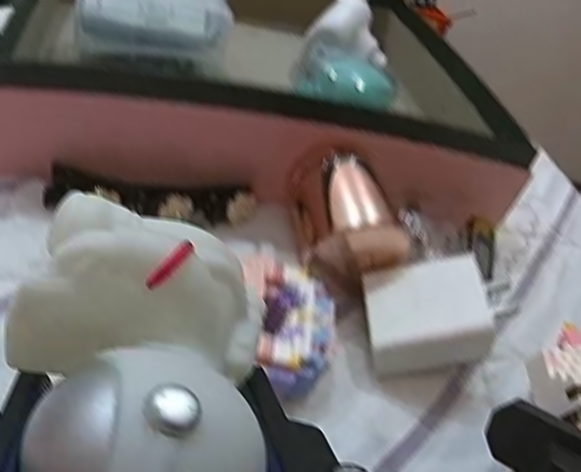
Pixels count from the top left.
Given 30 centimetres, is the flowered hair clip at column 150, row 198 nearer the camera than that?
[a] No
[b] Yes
b

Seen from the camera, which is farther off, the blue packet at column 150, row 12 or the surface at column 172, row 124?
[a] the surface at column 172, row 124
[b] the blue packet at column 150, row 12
b

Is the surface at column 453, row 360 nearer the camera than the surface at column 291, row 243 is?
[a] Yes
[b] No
a

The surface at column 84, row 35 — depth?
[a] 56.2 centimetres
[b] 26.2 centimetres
b

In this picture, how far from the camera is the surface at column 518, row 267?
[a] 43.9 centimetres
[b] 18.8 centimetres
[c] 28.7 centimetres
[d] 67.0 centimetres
c

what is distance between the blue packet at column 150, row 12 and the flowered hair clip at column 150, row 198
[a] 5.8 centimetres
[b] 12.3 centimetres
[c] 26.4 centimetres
b

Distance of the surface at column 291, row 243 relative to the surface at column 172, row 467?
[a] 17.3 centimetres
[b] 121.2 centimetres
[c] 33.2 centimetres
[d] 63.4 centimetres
a

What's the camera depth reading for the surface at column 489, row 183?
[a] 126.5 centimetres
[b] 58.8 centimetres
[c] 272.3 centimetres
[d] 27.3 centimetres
d

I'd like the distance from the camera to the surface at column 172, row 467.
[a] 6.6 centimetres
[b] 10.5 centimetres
a

